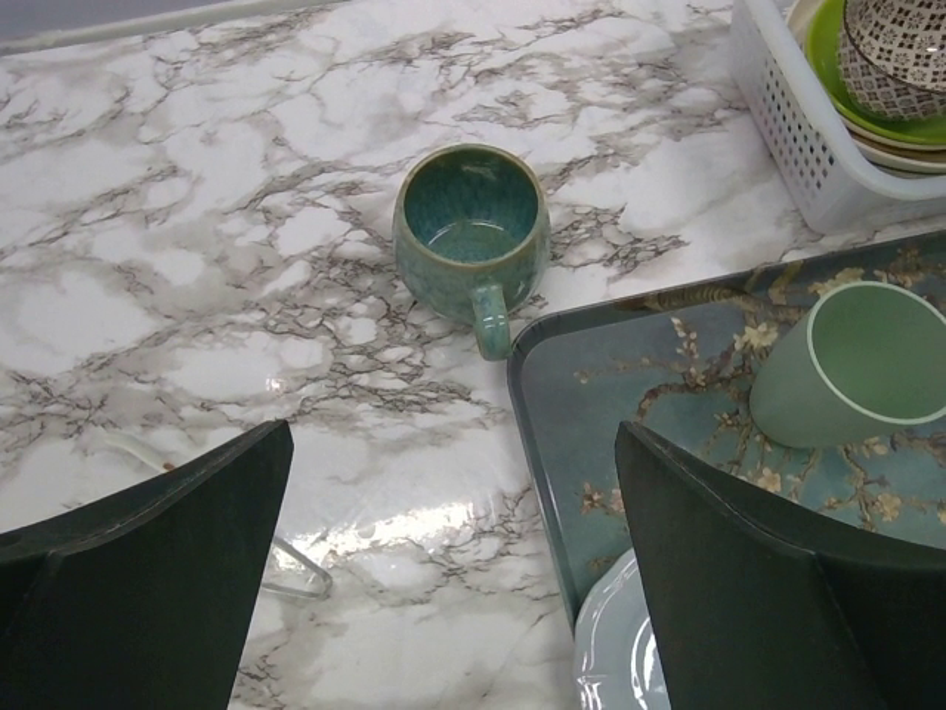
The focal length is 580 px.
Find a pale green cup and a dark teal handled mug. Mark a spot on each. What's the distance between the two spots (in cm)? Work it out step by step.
Pale green cup: at (855, 373), depth ≈ 35.1 cm
Dark teal handled mug: at (470, 213), depth ≈ 43.1 cm
Gap in the image plane ≈ 26.4 cm
Depth gap = 43.1 - 35.1 = 8.0 cm
Total distance = √(gap in the image plane² + depth gap²) = √(26.4² + 8.0²) = 27.6 cm
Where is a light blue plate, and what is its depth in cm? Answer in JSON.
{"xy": [618, 673], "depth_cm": 32.0}
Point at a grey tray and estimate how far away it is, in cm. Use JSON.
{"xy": [668, 361], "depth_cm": 40.3}
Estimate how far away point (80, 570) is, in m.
0.072
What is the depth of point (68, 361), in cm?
41.3
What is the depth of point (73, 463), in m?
0.386
